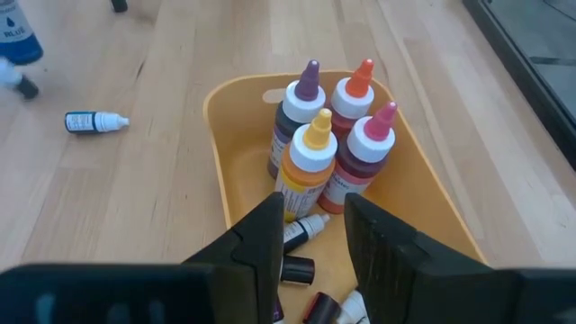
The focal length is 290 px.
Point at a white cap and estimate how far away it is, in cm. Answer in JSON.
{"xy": [351, 106], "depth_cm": 19.1}
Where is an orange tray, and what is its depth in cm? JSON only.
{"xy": [407, 192], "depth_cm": 21.6}
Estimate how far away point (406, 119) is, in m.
0.323
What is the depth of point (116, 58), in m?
0.308
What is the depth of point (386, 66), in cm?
36.6
